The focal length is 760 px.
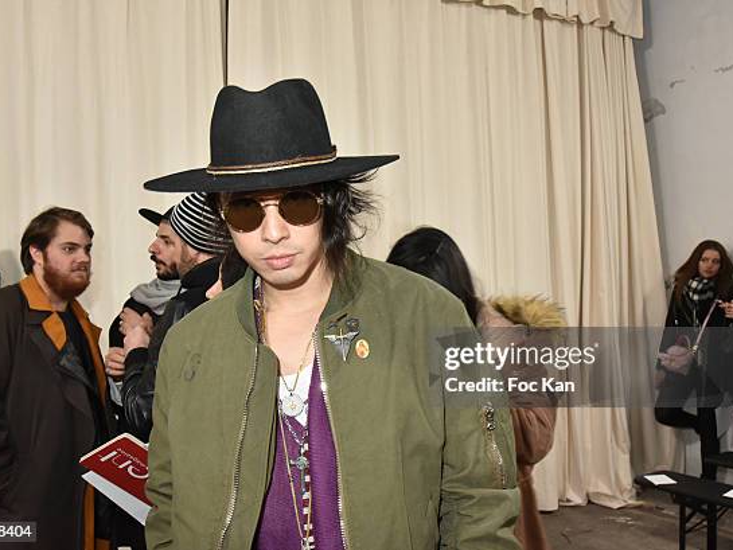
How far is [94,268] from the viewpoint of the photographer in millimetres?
3670

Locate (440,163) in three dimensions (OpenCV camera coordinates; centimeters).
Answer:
(46, -69, 471)

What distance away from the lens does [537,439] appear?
187 cm

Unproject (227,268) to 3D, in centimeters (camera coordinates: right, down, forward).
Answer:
(-33, -2, 182)

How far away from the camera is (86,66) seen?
12.1 ft

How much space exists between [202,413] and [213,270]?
0.85 meters

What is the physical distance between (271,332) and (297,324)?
0.05 meters

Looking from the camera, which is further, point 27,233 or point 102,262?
point 102,262

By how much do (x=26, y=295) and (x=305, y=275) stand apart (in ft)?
5.64

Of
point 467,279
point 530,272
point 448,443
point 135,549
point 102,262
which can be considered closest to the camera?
point 448,443

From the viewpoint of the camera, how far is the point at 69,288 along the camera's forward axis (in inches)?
108

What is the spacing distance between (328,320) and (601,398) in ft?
14.6

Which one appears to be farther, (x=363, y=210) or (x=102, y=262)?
(x=102, y=262)

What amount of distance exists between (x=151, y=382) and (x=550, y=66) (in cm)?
398

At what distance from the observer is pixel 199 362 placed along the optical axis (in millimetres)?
1274

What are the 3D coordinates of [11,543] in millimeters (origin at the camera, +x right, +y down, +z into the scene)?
(-1152, 873, 2438)

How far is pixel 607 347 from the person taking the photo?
5241 millimetres

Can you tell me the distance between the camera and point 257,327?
130 cm

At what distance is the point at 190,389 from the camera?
1261mm

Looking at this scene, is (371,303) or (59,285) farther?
(59,285)

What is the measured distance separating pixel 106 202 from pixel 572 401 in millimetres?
3255

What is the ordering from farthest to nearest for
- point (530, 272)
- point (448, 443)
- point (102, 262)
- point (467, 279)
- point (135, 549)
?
1. point (530, 272)
2. point (102, 262)
3. point (135, 549)
4. point (467, 279)
5. point (448, 443)

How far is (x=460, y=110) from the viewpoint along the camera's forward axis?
478cm
